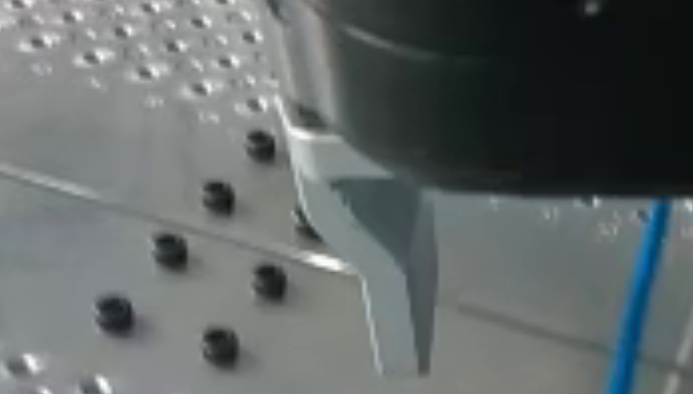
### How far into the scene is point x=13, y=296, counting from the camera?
Maybe 13.7 in.

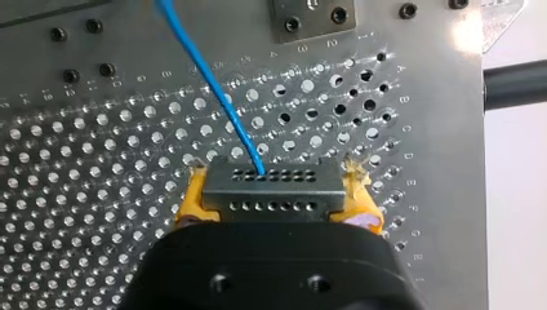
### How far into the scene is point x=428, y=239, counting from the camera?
Maybe 12.4 in.

